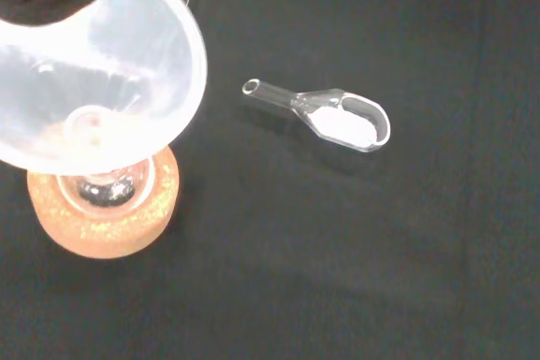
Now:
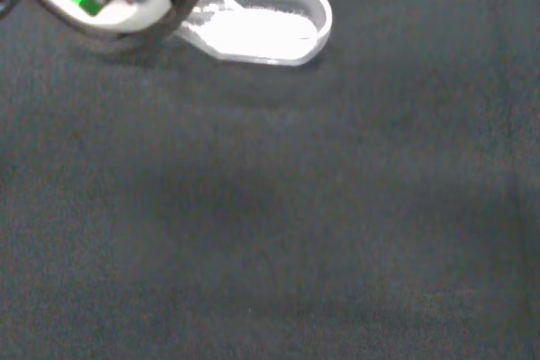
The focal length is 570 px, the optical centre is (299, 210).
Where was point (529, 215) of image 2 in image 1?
[471, 260]
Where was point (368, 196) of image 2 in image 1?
[396, 236]
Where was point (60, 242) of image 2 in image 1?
[235, 235]
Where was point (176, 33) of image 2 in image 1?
[295, 112]
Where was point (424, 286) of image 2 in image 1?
[420, 289]
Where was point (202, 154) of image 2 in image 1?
[310, 196]
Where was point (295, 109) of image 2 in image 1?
[360, 177]
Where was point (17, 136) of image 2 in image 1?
[204, 164]
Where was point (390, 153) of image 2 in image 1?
[408, 214]
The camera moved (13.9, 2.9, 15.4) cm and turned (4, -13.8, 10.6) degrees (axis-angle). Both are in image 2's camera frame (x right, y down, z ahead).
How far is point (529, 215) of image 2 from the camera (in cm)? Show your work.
Match in image 1: (471, 260)
Lens distortion: small
With the camera's turn undone = (471, 260) rotated by (-4, 13.8, -10.6) degrees = (649, 258)
Disparity in x = 649 - 529 = 120 px
Pixels from centre = 649 - 299 = 350 px
Depth = (focal length * move right - pixels from centre * move ahead) / disparity = (570 * 13.9 - 350 * 15.4) / 120 = (7923 - 5390) / 120 = 2533 / 120 = 21.1 cm
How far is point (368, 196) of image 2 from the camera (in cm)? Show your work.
Match in image 1: (396, 236)
Lens distortion: small
With the camera's turn undone = (396, 236) rotated by (-4, 13.8, -10.6) degrees = (554, 246)
Disparity in x = 554 - 368 = 186 px
Pixels from centre = 554 - 299 = 255 px
Depth = (focal length * move right - pixels from centre * move ahead) / disparity = (570 * 13.9 - 255 * 15.4) / 186 = (7923 - 3927) / 186 = 3996 / 186 = 21.5 cm
